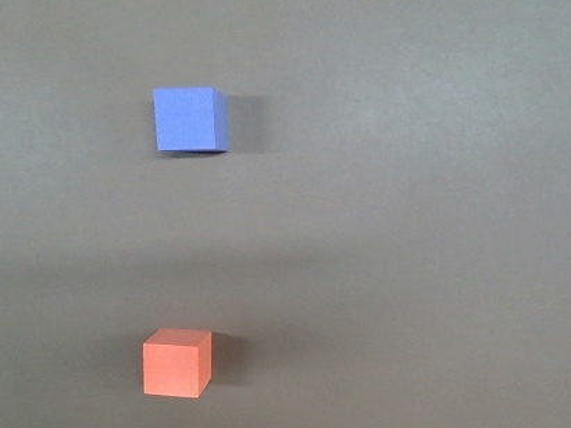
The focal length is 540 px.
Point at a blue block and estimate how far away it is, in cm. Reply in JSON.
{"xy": [191, 114], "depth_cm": 53.0}
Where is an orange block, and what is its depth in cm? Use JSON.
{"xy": [175, 352], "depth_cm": 59.4}
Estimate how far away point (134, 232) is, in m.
0.628
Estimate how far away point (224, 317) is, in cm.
64.4
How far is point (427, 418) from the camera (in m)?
0.659
